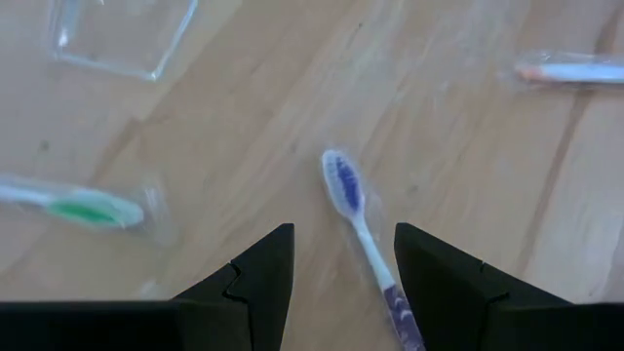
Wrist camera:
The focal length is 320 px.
1. Up or down from the gripper's aim in the wrist cam: how far to the toothbrush at [85, 206] in cm? Count up as positive.
+0.2
2. Up or down from the gripper's aim in the wrist cam: how far to the handle at [404, 321] in cm? Count up as positive.
-5.0
3. Does the toothbrush at [85, 206] appear on the left or right relative to the tool tip?
left
4. How far across, left or right, is the handle at [404, 321] from the jaws in cm? Positive means right.
+2.9
5. I'd like the distance from the camera to the handle at [404, 321]. In cm, please.
13.7
